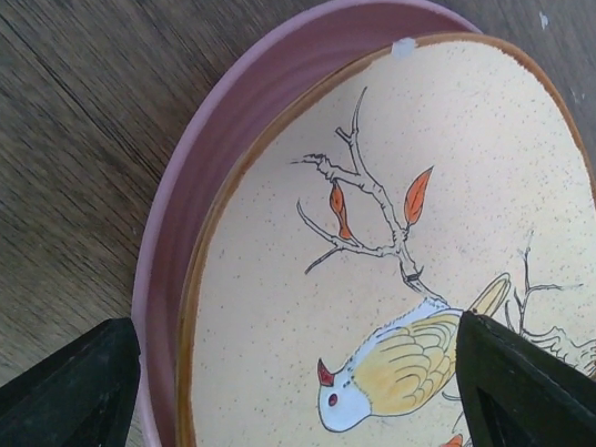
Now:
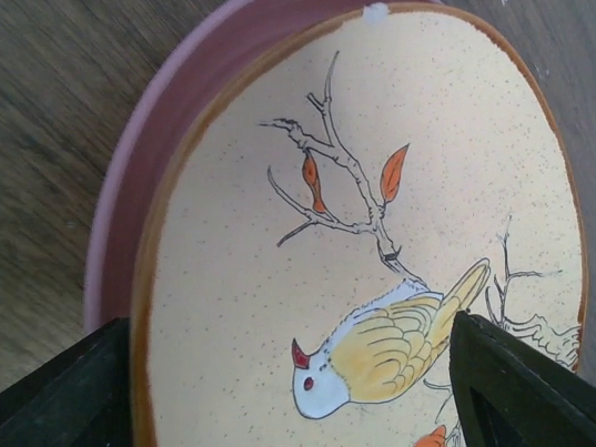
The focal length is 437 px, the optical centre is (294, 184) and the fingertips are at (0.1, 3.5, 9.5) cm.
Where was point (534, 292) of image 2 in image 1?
[554, 305]
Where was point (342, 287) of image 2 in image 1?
[366, 309]
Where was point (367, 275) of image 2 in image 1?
[390, 296]
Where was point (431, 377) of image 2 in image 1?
[449, 390]
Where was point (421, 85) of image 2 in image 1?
[446, 109]
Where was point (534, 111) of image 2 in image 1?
[560, 129]
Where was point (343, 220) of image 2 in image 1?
[368, 244]
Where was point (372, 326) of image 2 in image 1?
[394, 344]
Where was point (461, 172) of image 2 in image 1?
[483, 190]
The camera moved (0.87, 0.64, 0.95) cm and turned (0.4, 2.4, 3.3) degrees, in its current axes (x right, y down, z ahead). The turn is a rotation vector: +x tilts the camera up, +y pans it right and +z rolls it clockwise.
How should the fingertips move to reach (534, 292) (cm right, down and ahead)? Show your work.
Match in image 1: (554, 305)
Lens distortion: small
Without the rotation = (554, 305) rotated by (-0.4, -2.4, -3.3) degrees = (537, 291)
Disparity in x = 537 - 534 = 3 px, too small to triangulate
Depth by eye ≈ 18.2 cm
Right of the camera = (x - centre x) * depth / focal length = (534 - 294) * 18.2 / 437 = 10.0 cm
Down from the camera = (y - centre y) * depth / focal length = (292 - 184) * 18.2 / 437 = 4.5 cm
Offset = (right, down, depth) - fingertips = (10.0, 4.5, 18.2) - (0.1, 3.5, 9.5) = (9.9, 1.0, 8.7) cm
Between the fingers? no
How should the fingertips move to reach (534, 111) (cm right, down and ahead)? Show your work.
Match in image 1: (560, 129)
Lens distortion: small
Without the rotation = (560, 129) rotated by (-0.4, -2.4, -3.3) degrees = (532, 119)
Disparity in y = 119 - 111 = 8 px, too small to triangulate
Depth by eye ≈ 16.9 cm
Right of the camera = (x - centre x) * depth / focal length = (534 - 294) * 16.9 / 437 = 9.3 cm
Down from the camera = (y - centre y) * depth / focal length = (111 - 184) * 16.9 / 437 = -2.8 cm
Offset = (right, down, depth) - fingertips = (9.3, -2.8, 16.9) - (0.1, 3.5, 9.5) = (9.2, -6.3, 7.4) cm
Between the fingers? no
